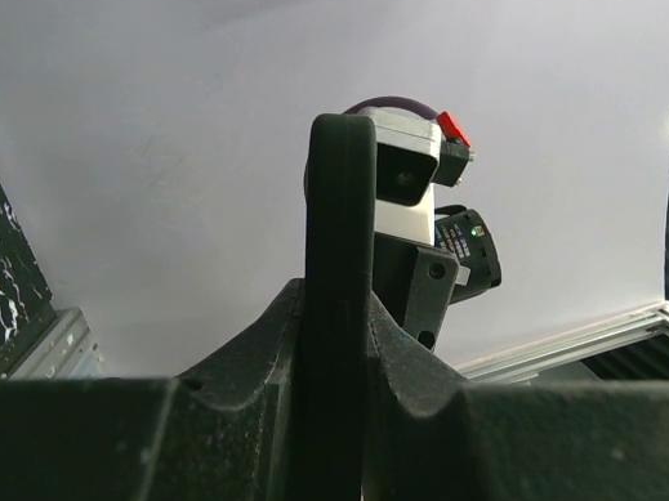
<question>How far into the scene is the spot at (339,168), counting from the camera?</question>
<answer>3.9 in</answer>
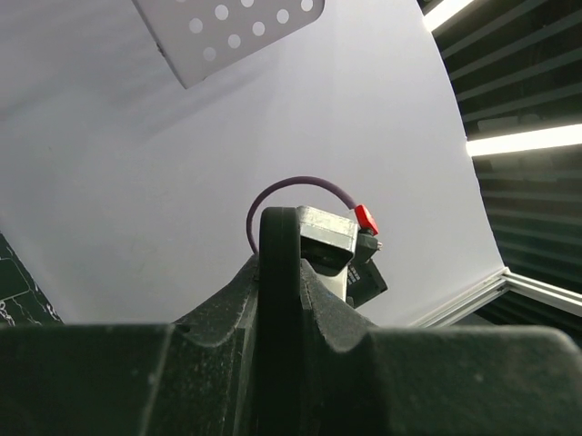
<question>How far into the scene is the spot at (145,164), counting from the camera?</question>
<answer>28.3 in</answer>
